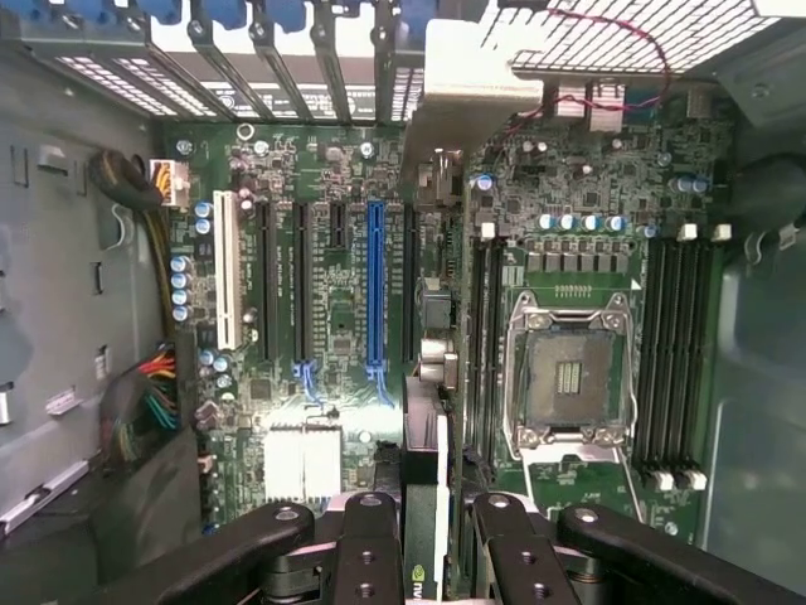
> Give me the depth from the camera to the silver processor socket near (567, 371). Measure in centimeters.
29.6
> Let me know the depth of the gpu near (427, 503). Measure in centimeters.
12.2
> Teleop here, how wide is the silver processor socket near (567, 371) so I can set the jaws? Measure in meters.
0.078
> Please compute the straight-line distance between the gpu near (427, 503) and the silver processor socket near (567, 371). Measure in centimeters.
19.7
